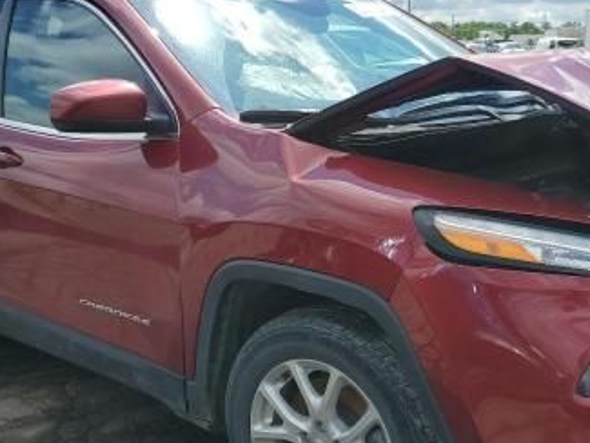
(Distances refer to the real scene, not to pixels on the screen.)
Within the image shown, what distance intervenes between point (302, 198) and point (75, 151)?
41.9 inches

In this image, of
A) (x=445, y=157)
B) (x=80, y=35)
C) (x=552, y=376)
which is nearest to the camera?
(x=552, y=376)

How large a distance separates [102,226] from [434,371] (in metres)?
1.34

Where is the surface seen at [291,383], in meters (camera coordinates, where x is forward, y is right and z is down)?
(2.81, -0.01, 0.47)

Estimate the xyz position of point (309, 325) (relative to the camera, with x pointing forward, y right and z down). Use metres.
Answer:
(2.65, 0.04, 0.28)

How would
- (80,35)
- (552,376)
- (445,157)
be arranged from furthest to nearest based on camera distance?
(80,35)
(445,157)
(552,376)

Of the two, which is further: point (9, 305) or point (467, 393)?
point (9, 305)

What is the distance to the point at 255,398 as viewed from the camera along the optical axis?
112 inches

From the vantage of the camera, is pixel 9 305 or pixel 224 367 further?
pixel 9 305

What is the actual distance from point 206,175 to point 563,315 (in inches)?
45.5

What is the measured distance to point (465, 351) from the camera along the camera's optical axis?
230 centimetres

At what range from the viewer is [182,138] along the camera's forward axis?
300cm

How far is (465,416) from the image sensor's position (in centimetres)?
234

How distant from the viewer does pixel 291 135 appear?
277cm

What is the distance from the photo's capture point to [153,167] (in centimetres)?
306

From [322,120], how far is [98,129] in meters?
0.73

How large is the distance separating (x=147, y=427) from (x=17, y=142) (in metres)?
1.21

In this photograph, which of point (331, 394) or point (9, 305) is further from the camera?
point (9, 305)

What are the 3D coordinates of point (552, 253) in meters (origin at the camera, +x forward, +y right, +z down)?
(2.33, 0.62, 0.08)

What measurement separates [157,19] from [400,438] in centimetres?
167

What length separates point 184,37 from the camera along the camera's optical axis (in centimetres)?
328

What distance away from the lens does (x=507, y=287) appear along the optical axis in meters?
2.28

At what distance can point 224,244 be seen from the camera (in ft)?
9.22
